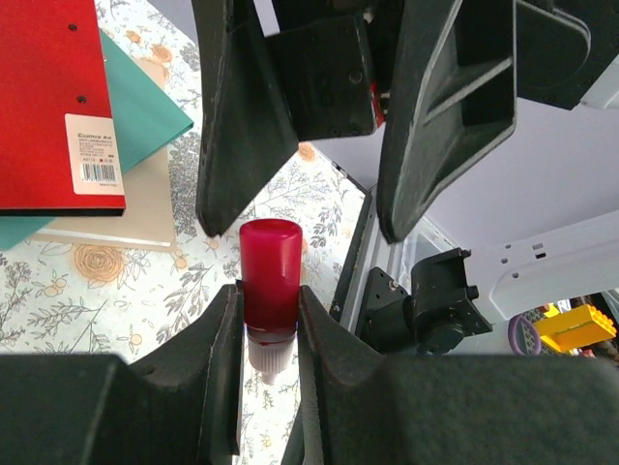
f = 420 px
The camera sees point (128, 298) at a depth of 348 mm.
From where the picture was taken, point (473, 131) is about 154 mm away.
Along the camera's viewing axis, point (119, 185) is 359 mm out.
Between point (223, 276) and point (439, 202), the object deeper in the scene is point (439, 202).
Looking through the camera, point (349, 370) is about 72 mm away.
